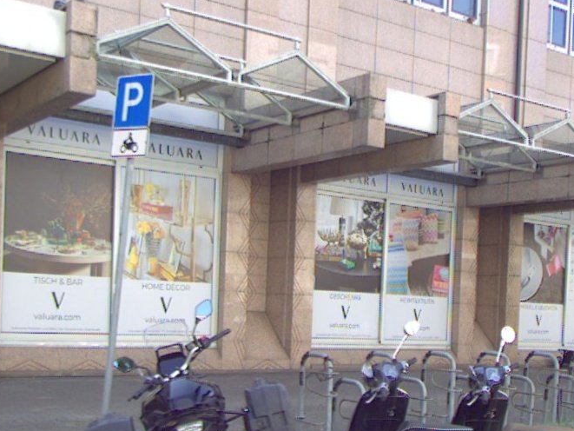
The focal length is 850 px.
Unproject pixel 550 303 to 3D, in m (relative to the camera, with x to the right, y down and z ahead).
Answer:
(5.78, 1.88, 18.91)

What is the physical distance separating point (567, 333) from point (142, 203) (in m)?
10.7

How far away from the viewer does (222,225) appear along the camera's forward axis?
45.1ft

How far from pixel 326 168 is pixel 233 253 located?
6.52ft

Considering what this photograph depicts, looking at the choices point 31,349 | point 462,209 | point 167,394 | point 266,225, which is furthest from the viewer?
point 462,209

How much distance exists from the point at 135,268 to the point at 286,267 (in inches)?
109

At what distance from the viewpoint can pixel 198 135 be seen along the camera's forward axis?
1380cm

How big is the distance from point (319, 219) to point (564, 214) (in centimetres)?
676

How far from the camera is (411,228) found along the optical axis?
54.1 feet

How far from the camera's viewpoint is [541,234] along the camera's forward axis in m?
18.7

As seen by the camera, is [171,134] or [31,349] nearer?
[31,349]

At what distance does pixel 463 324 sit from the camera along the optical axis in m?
16.9

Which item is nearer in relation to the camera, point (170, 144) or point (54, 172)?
point (54, 172)

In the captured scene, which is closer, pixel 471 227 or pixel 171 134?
pixel 171 134

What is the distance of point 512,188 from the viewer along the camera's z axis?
1594 centimetres

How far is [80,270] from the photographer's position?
1249cm

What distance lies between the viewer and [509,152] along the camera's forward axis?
16084 mm

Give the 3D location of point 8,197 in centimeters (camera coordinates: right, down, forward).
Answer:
(-393, -24, 1201)

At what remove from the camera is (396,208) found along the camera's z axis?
53.2 ft

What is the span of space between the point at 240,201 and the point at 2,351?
14.5ft

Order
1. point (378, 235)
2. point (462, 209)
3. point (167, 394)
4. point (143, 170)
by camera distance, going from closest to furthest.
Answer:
point (167, 394)
point (143, 170)
point (378, 235)
point (462, 209)

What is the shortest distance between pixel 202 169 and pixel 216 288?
72.3 inches

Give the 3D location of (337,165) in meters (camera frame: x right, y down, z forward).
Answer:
(0.78, -0.74, 13.75)
